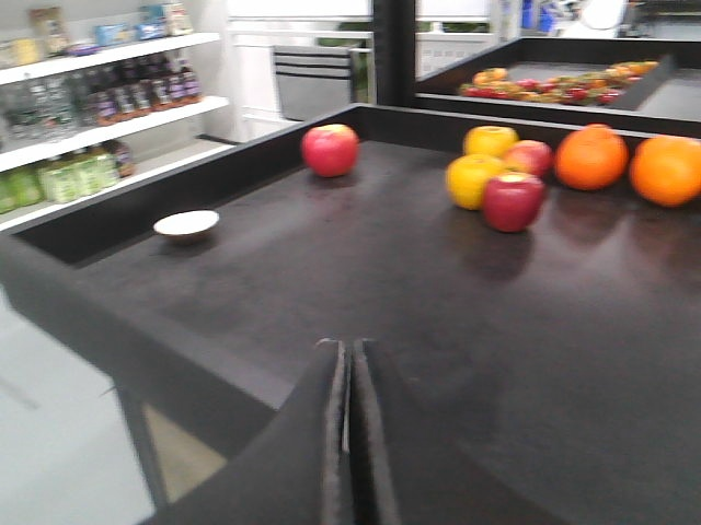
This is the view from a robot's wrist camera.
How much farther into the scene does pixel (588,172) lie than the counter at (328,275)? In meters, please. 0.154 metres
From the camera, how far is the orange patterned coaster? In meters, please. no orange patterned coaster visible
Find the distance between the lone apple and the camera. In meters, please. 0.928 metres
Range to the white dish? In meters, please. 0.747 metres
